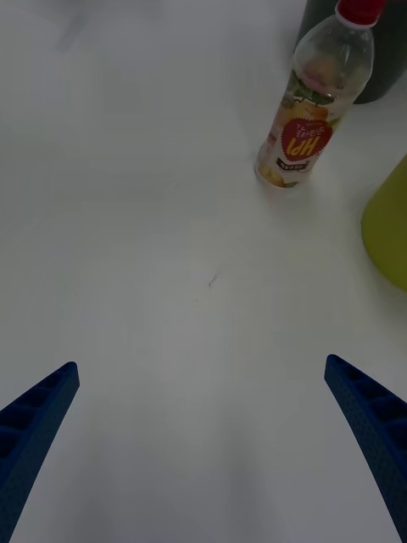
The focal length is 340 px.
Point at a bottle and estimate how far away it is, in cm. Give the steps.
Location: (315, 102)
Edge pixels: (289, 78), (353, 101)
Apparent span = sqrt((353 - 289)^2 + (101 - 78)^2) = 68 px
Actual span: about 5.9 cm
Depth = focal length * actual span / apparent span = 340 * 5.9 / 68 = 29.5 cm
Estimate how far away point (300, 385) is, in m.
0.328
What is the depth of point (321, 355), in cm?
34.2
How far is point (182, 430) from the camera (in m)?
0.296
